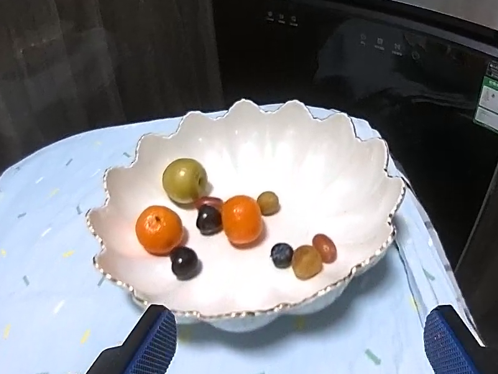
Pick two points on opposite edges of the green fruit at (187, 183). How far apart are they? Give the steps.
Physical size: about 4.9 cm
Edges: (167, 165), (202, 196)
Size in pixels = sqrt((202 - 167)^2 + (196 - 165)^2) = 47 px
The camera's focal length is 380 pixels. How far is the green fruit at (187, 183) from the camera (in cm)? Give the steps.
Depth = focal length * physical size / size in pixels = 380 * 4.9 / 47 = 39.6 cm
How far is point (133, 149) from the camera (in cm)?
50.0
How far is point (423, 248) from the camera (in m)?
0.35
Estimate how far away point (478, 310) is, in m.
0.60
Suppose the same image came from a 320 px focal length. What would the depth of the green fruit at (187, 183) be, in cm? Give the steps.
Depth = focal length * physical size / size in pixels = 320 * 4.9 / 47 = 33.4 cm
